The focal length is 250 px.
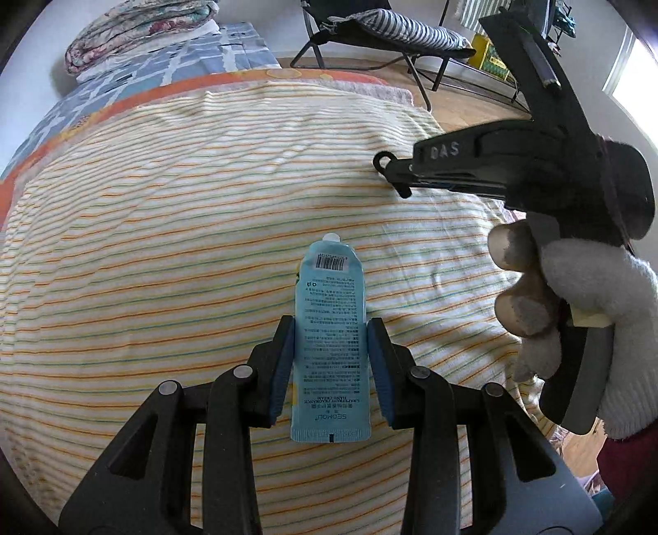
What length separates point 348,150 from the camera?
8.62 inches

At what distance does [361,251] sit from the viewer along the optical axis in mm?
166

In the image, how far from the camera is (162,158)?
180mm

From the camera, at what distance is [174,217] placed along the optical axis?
0.503ft

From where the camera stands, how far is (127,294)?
0.121 metres

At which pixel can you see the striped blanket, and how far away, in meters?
[165, 247], 0.141 meters

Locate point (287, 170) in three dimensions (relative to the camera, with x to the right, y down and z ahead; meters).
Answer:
(-0.034, -0.071, 0.192)

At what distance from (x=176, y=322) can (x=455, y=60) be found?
75.94 inches

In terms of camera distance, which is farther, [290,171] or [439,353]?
[290,171]

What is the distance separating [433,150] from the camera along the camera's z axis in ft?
0.306

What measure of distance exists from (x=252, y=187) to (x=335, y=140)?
99mm

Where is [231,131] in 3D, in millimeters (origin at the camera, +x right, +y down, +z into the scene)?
(-96, -125, 210)

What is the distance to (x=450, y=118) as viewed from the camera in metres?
1.059

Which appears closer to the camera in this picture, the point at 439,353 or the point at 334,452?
the point at 334,452

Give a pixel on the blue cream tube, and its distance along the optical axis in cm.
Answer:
(330, 350), 11.4 cm

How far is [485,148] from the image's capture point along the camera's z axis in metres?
0.074

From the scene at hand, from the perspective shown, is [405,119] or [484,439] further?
[405,119]

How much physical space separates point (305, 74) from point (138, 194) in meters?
0.363
